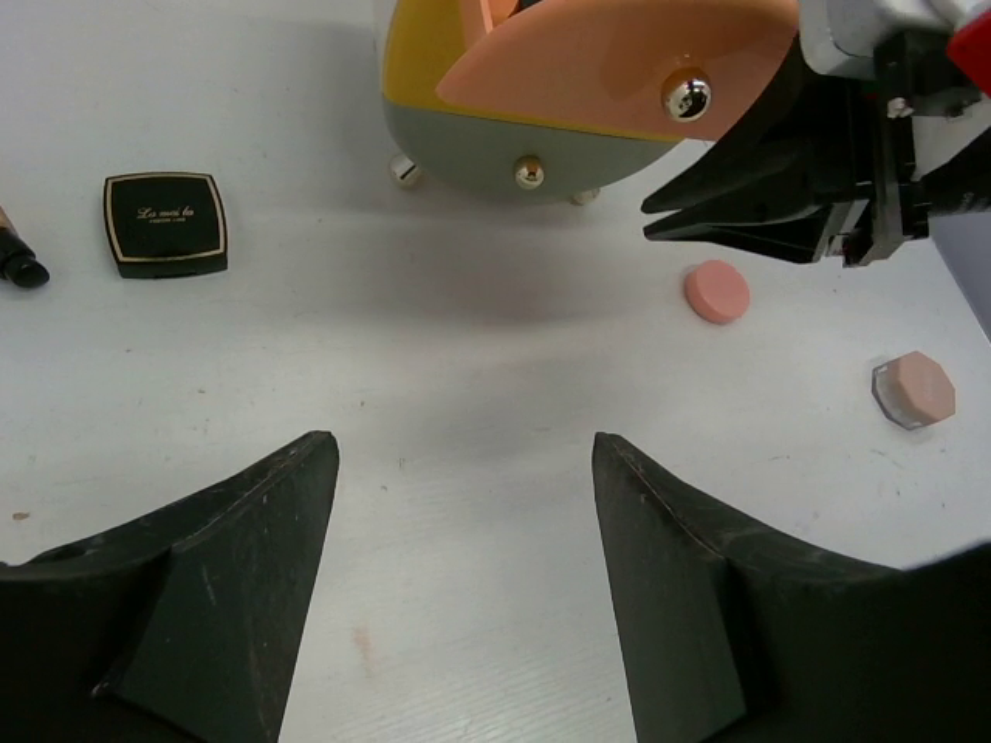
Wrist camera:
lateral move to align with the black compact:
19.0 cm to the left
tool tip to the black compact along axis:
22.2 cm
